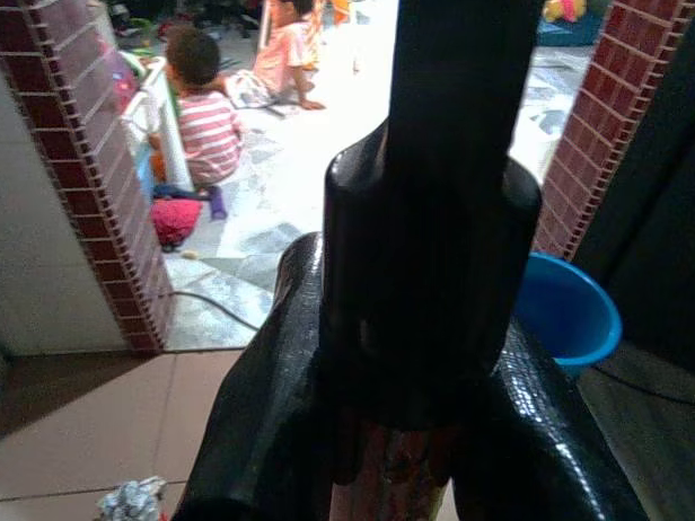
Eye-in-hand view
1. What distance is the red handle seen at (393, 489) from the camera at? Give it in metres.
around 0.073 m
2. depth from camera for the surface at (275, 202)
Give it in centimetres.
around 144.6 cm
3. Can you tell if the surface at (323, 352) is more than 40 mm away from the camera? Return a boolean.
true
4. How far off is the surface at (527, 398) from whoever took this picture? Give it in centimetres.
around 6.0 cm
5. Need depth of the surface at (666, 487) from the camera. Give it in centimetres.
around 82.0 cm
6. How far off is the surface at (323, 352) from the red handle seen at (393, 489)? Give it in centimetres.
around 2.7 cm
